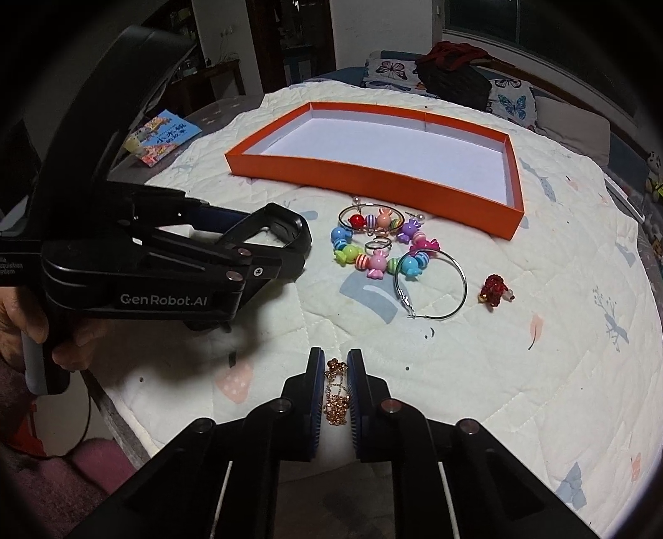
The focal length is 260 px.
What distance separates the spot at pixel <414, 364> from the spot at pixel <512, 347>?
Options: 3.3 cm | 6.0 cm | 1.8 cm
6.0 cm
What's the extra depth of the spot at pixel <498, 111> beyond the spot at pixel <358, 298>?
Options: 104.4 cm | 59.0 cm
104.4 cm
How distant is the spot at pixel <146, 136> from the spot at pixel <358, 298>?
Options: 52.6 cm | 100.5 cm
52.6 cm
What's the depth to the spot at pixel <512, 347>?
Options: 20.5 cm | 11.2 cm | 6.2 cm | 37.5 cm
11.2 cm
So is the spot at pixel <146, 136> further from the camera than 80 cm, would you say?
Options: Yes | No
No
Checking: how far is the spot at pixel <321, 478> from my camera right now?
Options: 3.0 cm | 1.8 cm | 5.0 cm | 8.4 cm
8.4 cm
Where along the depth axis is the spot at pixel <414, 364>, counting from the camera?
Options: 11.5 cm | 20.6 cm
11.5 cm
